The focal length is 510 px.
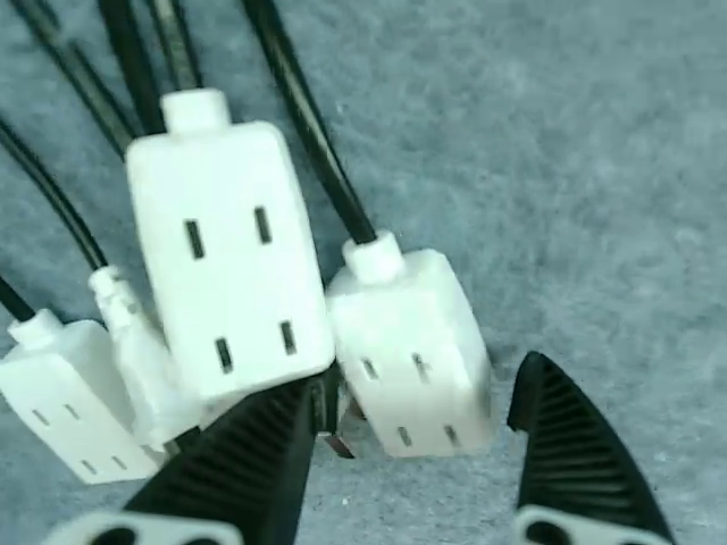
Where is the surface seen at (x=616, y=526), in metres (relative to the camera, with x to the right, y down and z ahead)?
(0.035, 0.037, 0.076)

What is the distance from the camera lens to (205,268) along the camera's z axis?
0.313ft

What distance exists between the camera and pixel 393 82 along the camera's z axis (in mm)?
102

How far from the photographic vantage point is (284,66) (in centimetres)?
9.7

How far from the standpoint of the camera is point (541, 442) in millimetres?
93

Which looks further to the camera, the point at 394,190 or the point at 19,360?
the point at 19,360

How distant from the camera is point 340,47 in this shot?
0.100 metres

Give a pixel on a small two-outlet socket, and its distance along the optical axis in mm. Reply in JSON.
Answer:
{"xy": [415, 340], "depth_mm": 108}

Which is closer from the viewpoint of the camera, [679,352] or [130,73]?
[130,73]

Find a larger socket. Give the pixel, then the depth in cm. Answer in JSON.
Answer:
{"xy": [226, 267], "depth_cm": 9.6}

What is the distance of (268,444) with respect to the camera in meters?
0.094

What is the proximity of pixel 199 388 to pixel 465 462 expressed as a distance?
9.3cm

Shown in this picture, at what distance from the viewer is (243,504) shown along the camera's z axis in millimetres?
82

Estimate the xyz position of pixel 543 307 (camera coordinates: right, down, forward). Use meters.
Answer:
(0.040, 0.008, 0.124)

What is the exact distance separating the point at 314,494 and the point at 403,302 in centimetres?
10.6

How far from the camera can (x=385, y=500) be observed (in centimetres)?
17.5

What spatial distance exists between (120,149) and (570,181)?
0.095 m

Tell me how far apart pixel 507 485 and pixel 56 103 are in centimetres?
16.1

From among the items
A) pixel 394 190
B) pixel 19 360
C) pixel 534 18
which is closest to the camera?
pixel 534 18
